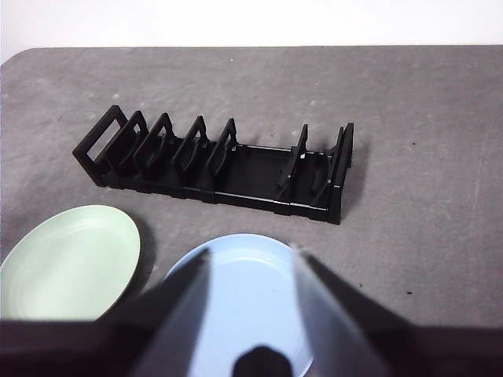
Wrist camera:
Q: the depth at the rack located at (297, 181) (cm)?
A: about 52.0 centimetres
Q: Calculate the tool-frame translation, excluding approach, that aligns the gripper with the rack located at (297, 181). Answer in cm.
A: right 5.9 centimetres, down 10.7 centimetres
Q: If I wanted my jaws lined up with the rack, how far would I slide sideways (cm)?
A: right 5.9 centimetres
